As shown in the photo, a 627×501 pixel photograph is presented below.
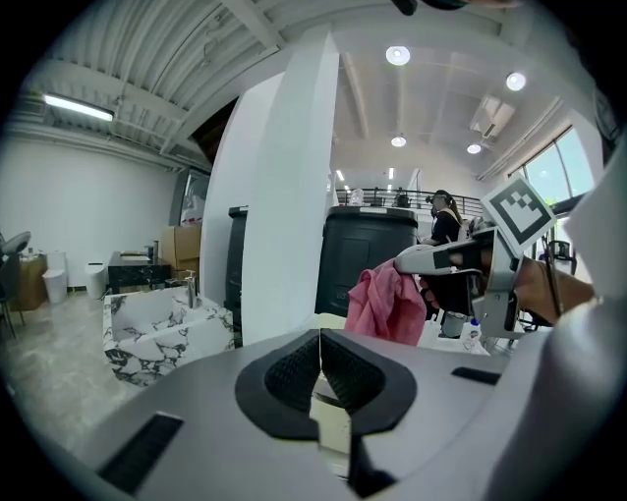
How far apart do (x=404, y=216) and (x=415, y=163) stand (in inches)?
233.32

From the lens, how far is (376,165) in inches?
197.44

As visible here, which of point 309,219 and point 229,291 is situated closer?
point 309,219

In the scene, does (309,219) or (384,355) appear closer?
(384,355)

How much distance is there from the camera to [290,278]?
19.88 inches

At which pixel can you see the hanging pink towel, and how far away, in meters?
(384, 305), 0.162 meters

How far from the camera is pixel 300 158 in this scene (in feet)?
1.454

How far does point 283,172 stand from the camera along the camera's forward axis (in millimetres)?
472

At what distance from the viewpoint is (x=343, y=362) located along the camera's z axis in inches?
2.94

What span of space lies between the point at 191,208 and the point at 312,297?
197.3 centimetres

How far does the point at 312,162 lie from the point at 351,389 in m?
0.586

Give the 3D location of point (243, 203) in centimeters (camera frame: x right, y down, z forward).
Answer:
(-63.1, -42.2, 123.7)

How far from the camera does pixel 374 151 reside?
16.022ft

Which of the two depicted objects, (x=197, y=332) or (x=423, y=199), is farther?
(x=423, y=199)

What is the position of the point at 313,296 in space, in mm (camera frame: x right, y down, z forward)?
(-2, 200, 630)

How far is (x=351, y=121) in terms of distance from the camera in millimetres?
4255

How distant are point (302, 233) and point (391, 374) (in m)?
0.488

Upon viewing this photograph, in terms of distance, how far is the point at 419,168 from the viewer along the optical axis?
174.83 inches
